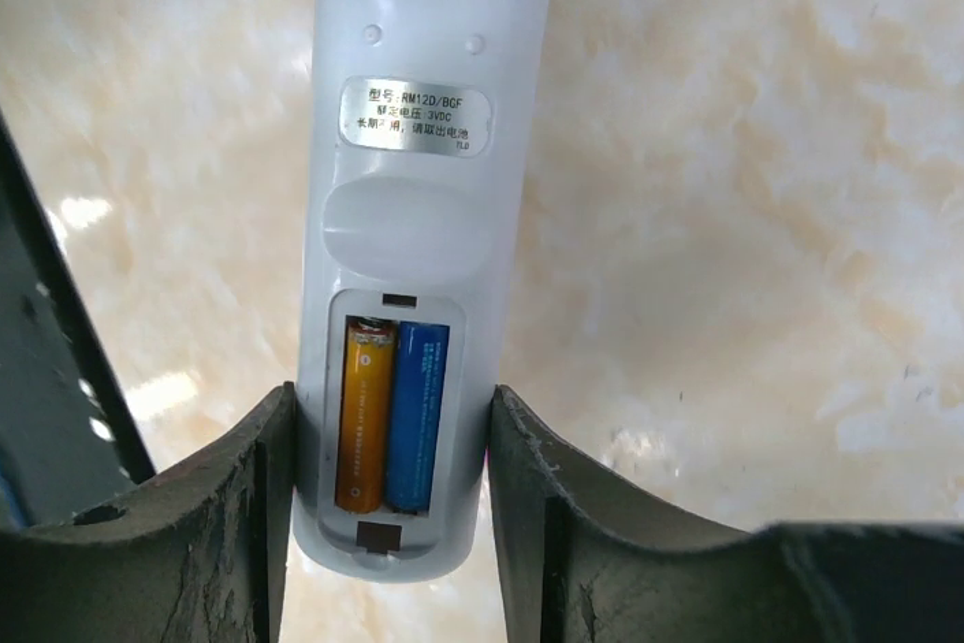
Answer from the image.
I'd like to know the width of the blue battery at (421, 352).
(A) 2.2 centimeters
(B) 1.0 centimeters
B
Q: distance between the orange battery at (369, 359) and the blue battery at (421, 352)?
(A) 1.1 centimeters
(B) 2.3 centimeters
A
